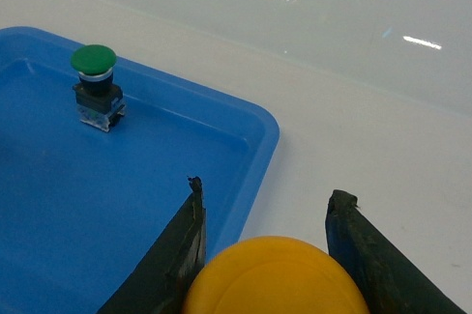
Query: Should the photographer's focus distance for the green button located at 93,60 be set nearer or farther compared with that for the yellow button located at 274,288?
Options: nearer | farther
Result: farther
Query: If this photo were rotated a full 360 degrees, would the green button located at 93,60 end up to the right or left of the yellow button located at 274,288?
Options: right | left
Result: left
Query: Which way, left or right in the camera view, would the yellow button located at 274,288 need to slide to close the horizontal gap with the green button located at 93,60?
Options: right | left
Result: left
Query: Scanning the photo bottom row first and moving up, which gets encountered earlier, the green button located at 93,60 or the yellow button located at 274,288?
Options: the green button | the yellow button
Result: the yellow button
